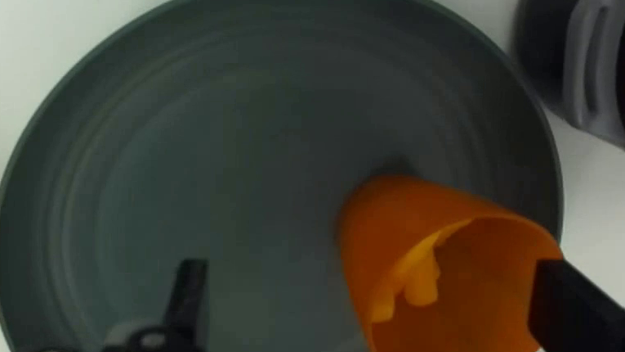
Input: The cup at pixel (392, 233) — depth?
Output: 233 millimetres.
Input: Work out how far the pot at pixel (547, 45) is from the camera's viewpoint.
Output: 252 millimetres.
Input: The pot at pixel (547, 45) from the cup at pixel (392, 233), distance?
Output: 98 millimetres.
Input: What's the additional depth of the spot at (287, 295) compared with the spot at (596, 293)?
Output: 169 millimetres.
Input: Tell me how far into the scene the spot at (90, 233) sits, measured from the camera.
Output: 269 millimetres.
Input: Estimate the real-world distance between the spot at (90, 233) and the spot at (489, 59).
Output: 189 millimetres.
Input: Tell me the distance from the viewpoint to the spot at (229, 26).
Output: 241 millimetres.
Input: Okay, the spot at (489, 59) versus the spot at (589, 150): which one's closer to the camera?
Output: The spot at (489, 59).
